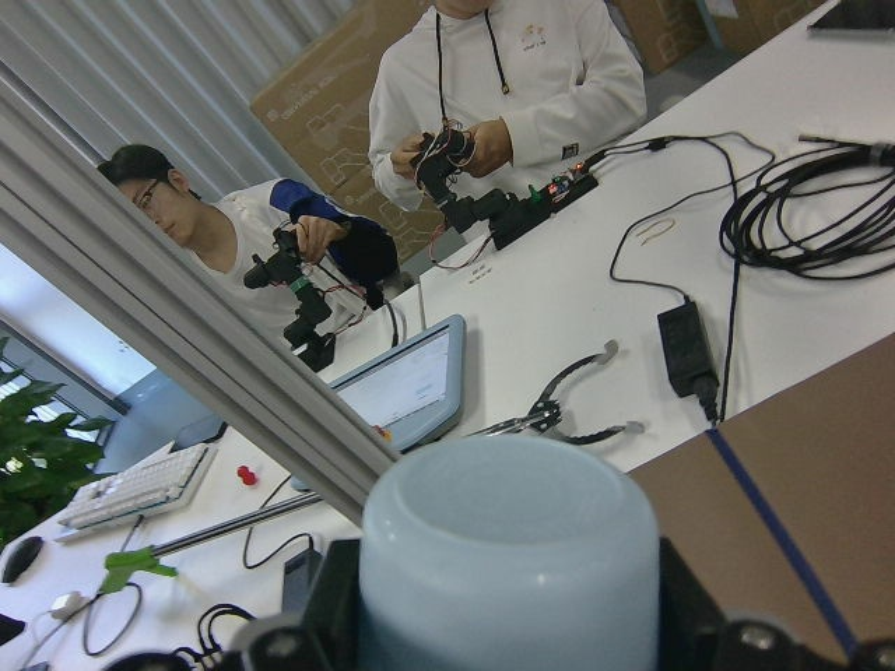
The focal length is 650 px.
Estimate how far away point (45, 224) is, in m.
0.355
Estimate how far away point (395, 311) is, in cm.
117.7
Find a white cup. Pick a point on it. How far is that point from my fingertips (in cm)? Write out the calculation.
Where the fingertips would meet: pixel (498, 569), depth ≈ 16.0 cm
White cup: pixel (511, 545), depth ≈ 11.0 cm
Forward = object depth − fingertip depth = 11.0 − 16.0 = -5.0 cm
Right of the fingertips ≈ -0.2 cm
Down from the fingertips ≈ -2.2 cm
Distance = √(forward² + right² + down²) = √((-5.0)² + (-0.2)² + (-2.2)²) = 5.5 cm
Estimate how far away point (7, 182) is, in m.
0.340
